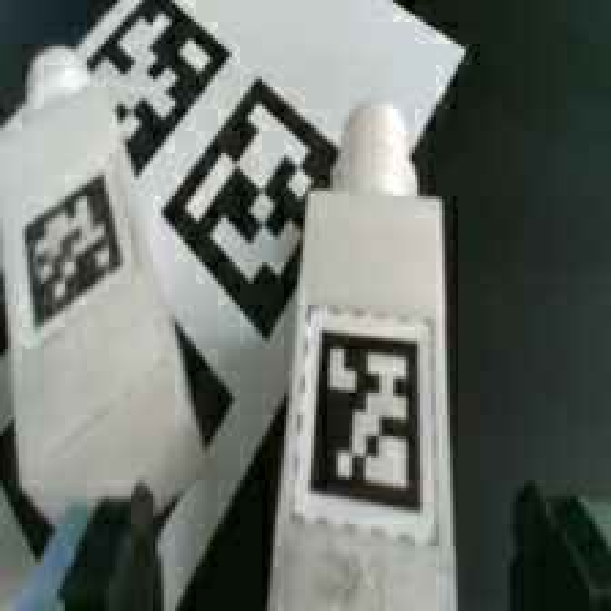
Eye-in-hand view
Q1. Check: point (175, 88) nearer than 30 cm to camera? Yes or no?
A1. yes

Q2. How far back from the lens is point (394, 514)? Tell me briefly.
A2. 7.3 cm or so.

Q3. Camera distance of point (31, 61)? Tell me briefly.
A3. I'd estimate 17.7 cm.

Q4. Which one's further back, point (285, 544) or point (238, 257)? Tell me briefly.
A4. Point (238, 257) sits farther back.

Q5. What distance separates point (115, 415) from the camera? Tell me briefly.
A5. Looks like 8.5 cm.

